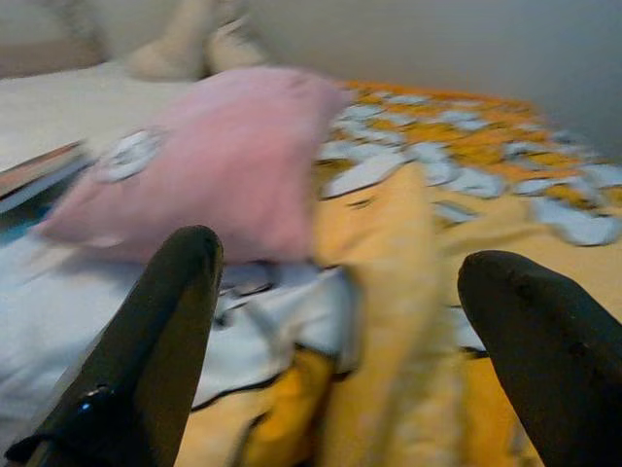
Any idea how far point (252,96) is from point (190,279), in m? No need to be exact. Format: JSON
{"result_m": 0.40}
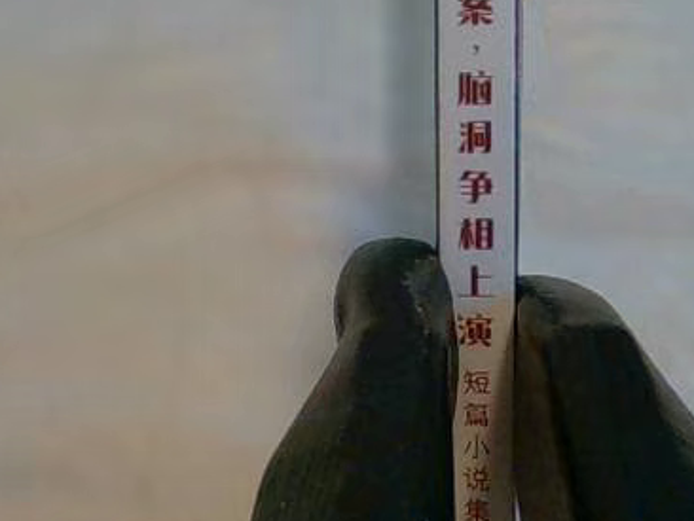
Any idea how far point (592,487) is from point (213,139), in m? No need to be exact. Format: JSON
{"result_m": 0.32}
